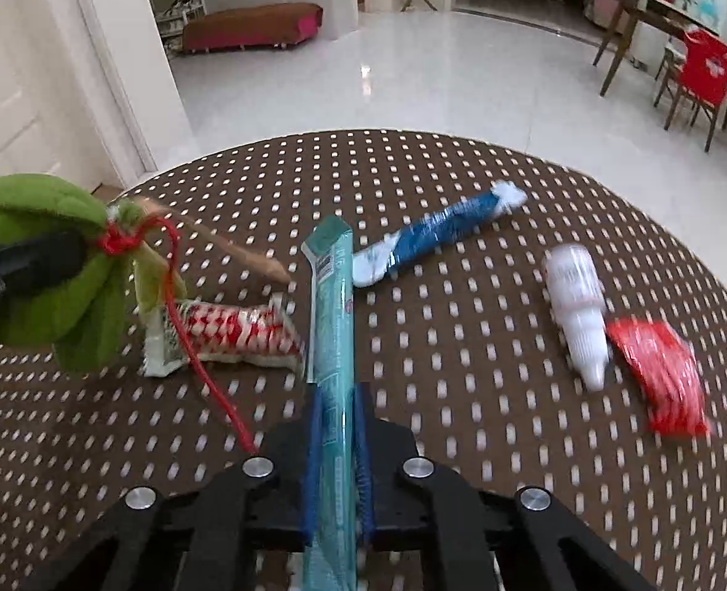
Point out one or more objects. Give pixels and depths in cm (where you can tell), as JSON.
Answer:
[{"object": "twisted blue-and-white wrapper", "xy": [439, 228], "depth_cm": 17.4}, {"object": "brown white-dotted cloth", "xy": [546, 449], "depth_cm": 11.5}, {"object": "small white plastic bottle", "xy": [578, 314], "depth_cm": 13.5}, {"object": "long teal plastic sachet", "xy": [333, 362]}, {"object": "crumpled red packet", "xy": [662, 375]}, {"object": "red-and-white patterned wrapper", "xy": [237, 332], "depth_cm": 14.1}]

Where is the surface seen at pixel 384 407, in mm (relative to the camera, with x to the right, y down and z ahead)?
(8, 39, 131)

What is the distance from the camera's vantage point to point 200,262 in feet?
0.59

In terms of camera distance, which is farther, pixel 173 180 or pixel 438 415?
pixel 173 180

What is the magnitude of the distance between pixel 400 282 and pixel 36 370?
0.19 m

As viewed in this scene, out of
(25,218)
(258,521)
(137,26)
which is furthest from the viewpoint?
(137,26)

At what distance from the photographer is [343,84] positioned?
1.87m

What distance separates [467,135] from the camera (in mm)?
1499

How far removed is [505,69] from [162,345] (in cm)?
263.3

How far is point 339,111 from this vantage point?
65.23 inches

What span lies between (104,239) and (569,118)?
2.16 m

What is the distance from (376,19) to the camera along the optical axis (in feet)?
9.54

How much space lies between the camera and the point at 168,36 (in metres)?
2.46

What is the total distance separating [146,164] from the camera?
1441mm

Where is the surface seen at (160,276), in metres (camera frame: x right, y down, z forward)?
(-0.081, -0.008, 0.137)

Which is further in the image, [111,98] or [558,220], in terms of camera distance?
[111,98]

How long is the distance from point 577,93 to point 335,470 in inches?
103.24

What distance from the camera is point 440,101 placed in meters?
1.71
